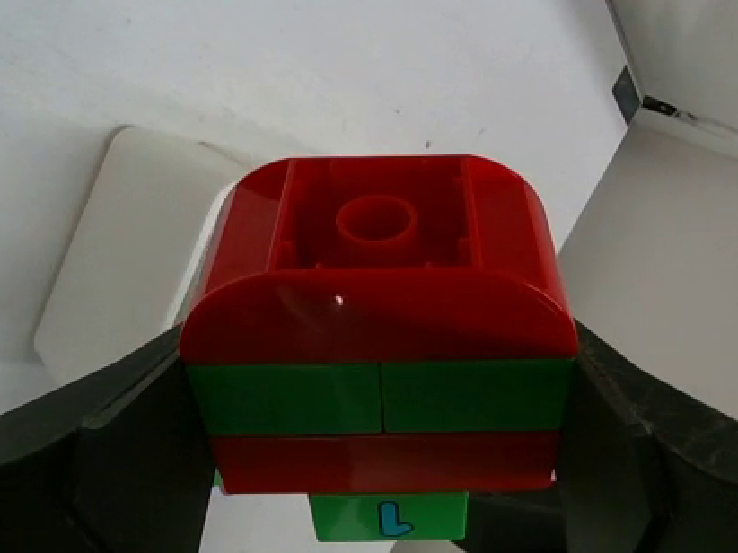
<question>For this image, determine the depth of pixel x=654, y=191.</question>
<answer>917 mm</answer>
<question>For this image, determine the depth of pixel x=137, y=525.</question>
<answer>101 mm</answer>
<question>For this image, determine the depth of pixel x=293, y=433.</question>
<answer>128 mm</answer>
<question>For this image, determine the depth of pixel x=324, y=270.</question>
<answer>109 mm</answer>
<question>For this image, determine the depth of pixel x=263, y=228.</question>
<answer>122 mm</answer>
